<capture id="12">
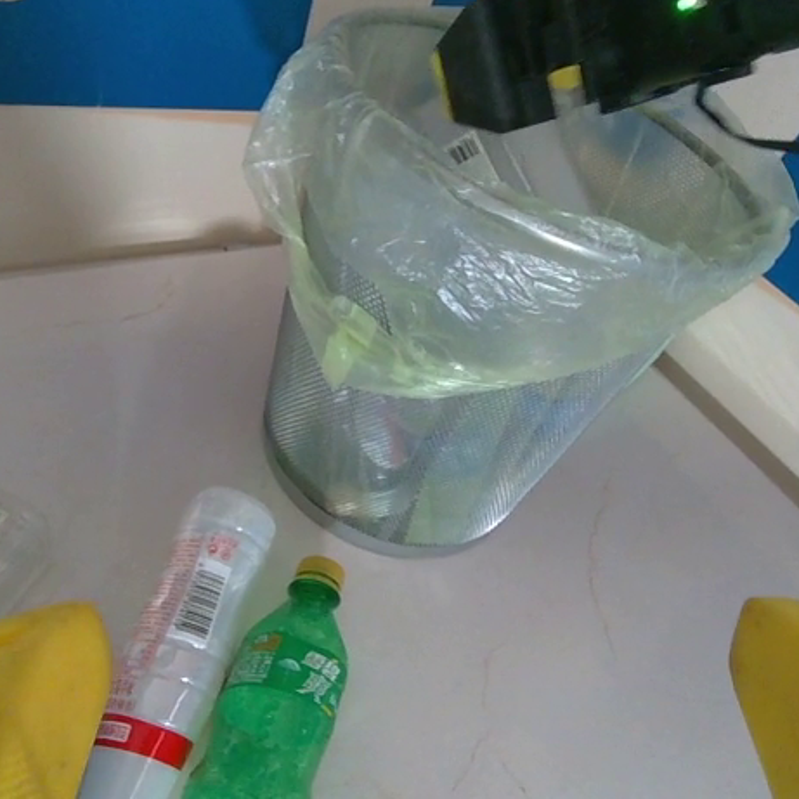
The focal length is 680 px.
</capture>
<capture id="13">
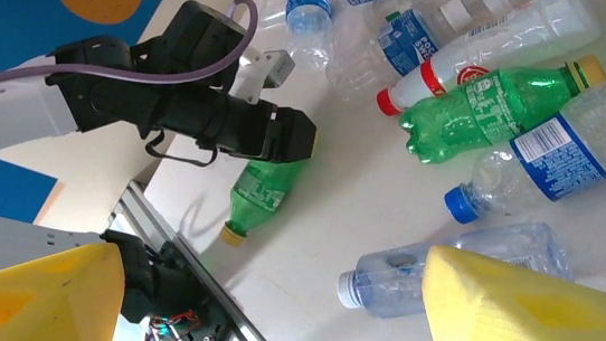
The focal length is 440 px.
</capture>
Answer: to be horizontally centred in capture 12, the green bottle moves right.
